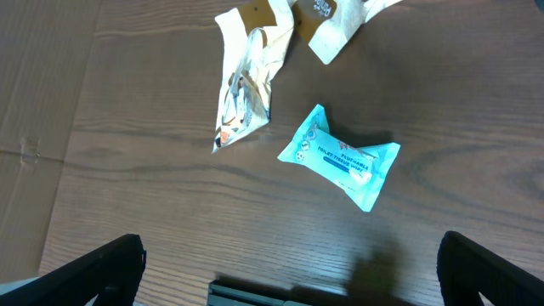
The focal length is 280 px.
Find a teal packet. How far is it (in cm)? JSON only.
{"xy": [354, 167], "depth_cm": 30.9}
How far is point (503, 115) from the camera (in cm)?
31.0
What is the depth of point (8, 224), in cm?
44.4
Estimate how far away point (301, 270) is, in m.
0.349
